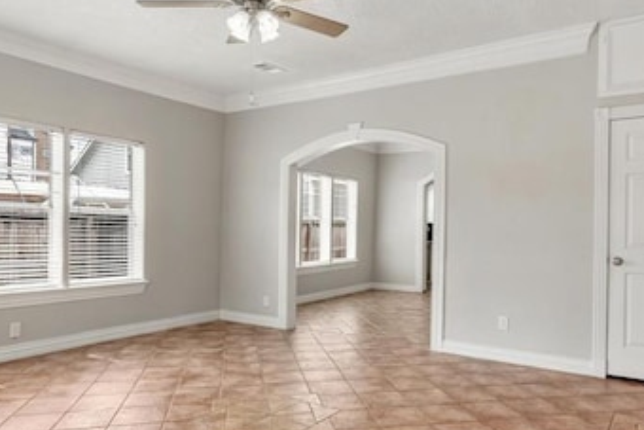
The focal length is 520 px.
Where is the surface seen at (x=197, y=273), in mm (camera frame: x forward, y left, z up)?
(6480, 1500, -728)

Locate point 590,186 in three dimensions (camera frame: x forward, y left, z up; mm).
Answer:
(4207, -2244, 233)

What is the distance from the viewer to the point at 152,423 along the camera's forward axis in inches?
129

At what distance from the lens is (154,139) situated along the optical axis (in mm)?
5969

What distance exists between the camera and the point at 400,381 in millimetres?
4067

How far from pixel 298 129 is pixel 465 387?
3501mm

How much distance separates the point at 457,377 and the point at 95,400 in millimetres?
2698

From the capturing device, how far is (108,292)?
556cm

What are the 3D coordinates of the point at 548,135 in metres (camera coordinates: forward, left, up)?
(4.44, -1.99, 0.69)

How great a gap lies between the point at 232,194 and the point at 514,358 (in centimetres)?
390

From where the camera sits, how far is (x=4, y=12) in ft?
14.0

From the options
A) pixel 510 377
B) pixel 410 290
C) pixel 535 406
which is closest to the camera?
pixel 535 406

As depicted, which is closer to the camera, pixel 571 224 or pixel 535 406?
pixel 535 406

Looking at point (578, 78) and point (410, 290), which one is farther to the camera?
point (410, 290)

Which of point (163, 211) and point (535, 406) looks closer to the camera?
point (535, 406)

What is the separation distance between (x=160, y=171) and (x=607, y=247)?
4632 millimetres

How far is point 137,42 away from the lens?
4.84 meters

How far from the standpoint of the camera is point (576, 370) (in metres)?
4.19

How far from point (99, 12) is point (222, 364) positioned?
304cm

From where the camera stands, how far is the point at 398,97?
17.6 ft

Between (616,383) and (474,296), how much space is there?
1359mm

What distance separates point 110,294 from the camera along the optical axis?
5580 mm

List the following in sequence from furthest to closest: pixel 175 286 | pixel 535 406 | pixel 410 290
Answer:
pixel 410 290
pixel 175 286
pixel 535 406
